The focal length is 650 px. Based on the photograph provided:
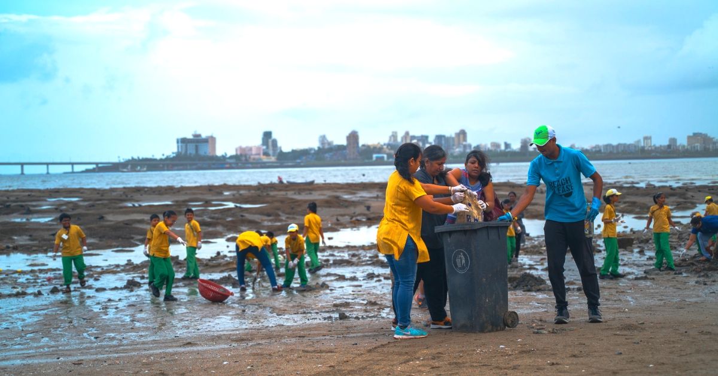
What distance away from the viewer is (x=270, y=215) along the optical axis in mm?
30172

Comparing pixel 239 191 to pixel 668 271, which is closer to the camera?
pixel 668 271

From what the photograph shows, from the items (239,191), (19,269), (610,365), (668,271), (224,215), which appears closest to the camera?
(610,365)

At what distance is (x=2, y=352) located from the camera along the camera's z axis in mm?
7508

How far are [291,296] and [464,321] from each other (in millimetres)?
5429

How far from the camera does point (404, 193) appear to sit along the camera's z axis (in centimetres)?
607

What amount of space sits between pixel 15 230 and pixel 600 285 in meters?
22.3

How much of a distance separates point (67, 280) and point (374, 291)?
242 inches

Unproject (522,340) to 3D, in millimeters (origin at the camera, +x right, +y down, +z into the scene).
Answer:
(1407, 1319, 5629)

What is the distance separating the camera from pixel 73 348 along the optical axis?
758 centimetres

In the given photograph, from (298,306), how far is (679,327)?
5.70 metres

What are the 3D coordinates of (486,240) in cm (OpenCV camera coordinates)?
(120, 50, 611)

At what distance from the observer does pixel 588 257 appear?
6555mm

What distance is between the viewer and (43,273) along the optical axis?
15.7m

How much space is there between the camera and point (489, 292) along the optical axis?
616 cm

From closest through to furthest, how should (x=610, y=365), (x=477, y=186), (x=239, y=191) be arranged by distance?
1. (x=610, y=365)
2. (x=477, y=186)
3. (x=239, y=191)

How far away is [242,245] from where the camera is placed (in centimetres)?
1178

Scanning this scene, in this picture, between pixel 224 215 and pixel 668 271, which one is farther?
pixel 224 215

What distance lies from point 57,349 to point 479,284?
494cm

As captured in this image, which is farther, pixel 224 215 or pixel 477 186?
pixel 224 215

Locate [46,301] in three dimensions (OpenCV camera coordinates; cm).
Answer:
(-553, 201, 1155)

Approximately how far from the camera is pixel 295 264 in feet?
39.7

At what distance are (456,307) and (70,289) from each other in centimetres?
945
